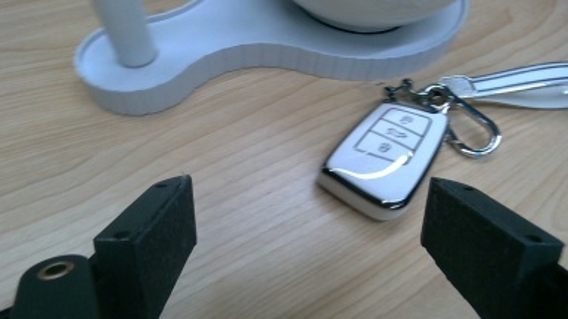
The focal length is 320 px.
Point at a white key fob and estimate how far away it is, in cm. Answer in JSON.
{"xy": [375, 167], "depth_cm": 13.5}
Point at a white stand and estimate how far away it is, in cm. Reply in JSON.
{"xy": [145, 62], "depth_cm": 15.9}
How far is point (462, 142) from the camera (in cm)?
16.4
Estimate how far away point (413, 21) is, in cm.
16.2
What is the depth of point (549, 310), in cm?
6.1
